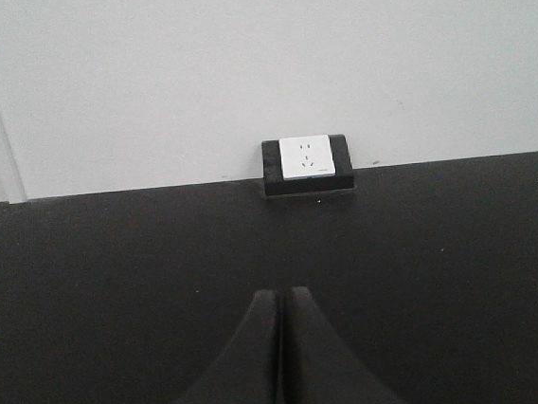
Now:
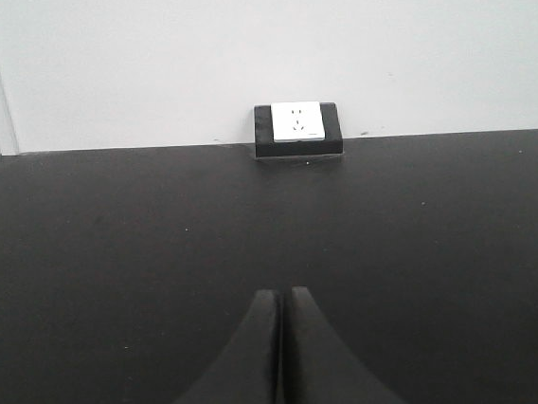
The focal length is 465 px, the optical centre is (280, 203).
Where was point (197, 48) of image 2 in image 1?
[201, 87]
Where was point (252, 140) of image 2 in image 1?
[261, 176]
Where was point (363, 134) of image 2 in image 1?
[374, 163]
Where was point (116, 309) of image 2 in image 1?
[128, 396]
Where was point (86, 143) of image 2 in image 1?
[93, 186]
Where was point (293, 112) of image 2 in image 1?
[301, 147]
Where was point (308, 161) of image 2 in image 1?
[319, 199]
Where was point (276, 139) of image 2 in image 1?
[285, 177]
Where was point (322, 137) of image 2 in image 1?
[332, 172]
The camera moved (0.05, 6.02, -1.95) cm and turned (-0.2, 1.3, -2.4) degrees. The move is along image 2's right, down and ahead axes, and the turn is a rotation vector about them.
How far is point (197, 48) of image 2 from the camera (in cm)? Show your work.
Match in image 1: (201, 87)
Lens distortion: small
Corrected for the turn = (201, 87) rotated by (0.2, -1.3, 2.4) degrees = (195, 81)
Disparity in y = 81 − 48 = 33 px
Pixels from centre = 81 − 203 = -122 px
Depth = (focal length × move down − pixels from centre × move ahead) ÷ disparity = (465 × 6.02 − (-122) × (-1.95)) ÷ 33 = (2799.3 − 237.9) ÷ 33 = 2561.4 ÷ 33 = 77.6 cm
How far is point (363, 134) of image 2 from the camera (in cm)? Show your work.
Match in image 1: (374, 163)
Lens distortion: small
Corrected for the turn = (374, 163) rotated by (0.2, -1.3, 2.4) degrees = (365, 165)
Disparity in y = 165 − 134 = 31 px
Pixels from centre = 165 − 203 = -38 px
Depth = (focal length × move down − pixels from centre × move ahead) ÷ disparity = (465 × 6.02 − (-38) × (-1.95)) ÷ 31 = (2799.3 − 74.1) ÷ 31 = 2725.2 ÷ 31 = 87.9 cm
